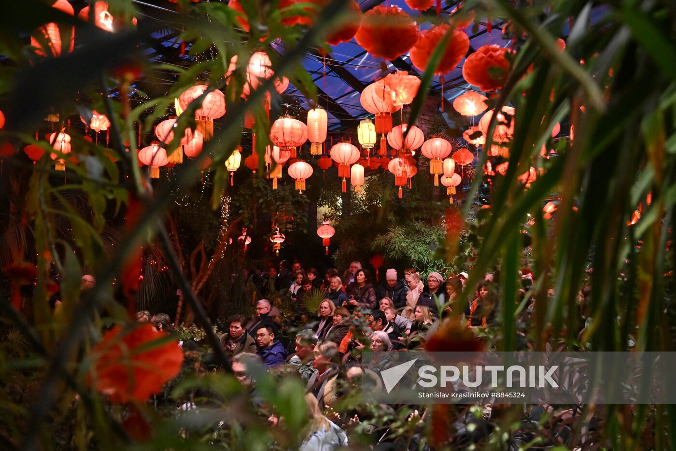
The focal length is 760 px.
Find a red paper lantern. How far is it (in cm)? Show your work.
Pixel: (387, 32)
Edges: (356, 32), (417, 32)
Apparent size = 417 - 356 = 61 px
Actual size ≈ 37.5 cm
Depth = focal length · actual size / apparent size = 760 · 37.5 / 61 = 467.2 cm
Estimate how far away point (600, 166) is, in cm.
225.4
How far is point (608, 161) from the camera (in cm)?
225.3
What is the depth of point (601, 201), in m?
2.243
